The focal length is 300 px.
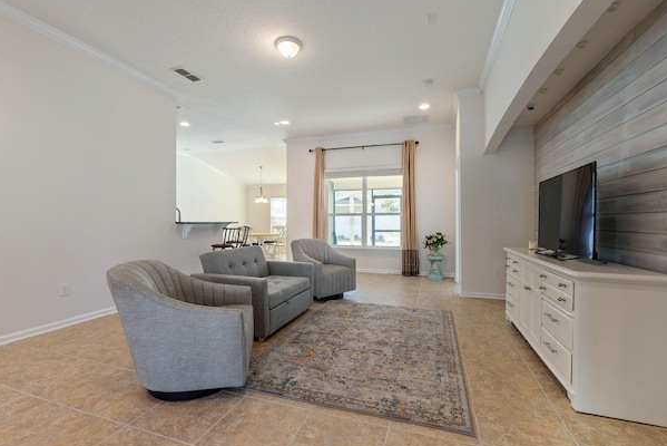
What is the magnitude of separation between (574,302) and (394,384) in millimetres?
1204

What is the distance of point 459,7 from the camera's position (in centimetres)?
266

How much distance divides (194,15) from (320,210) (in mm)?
4103

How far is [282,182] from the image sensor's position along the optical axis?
444 inches

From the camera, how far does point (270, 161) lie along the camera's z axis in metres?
9.22

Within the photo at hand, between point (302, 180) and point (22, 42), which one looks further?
point (302, 180)

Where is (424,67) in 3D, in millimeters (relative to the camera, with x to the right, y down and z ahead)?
(1128, -1916, 3688)

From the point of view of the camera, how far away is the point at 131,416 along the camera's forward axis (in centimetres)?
165

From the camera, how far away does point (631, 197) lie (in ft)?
6.71

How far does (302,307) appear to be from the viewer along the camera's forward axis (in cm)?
334

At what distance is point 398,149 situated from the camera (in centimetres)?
611

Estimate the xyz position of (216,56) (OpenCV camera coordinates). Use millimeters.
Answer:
(-1358, -1929, 3461)

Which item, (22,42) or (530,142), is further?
(530,142)

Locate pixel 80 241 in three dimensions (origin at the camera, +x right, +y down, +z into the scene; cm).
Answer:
(-276, 20, 322)

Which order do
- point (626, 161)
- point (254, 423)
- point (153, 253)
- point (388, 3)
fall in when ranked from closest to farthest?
point (254, 423) → point (626, 161) → point (388, 3) → point (153, 253)

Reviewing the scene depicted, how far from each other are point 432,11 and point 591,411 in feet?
10.6

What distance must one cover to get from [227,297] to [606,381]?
248cm

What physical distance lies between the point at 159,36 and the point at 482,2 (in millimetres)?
3141

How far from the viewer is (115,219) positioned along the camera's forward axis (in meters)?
3.57

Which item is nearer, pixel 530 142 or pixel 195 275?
pixel 195 275

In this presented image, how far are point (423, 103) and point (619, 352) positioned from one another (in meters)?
4.09

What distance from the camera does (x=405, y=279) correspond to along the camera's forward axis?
5.53 m

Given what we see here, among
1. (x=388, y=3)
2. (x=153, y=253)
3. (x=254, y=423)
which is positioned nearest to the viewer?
(x=254, y=423)
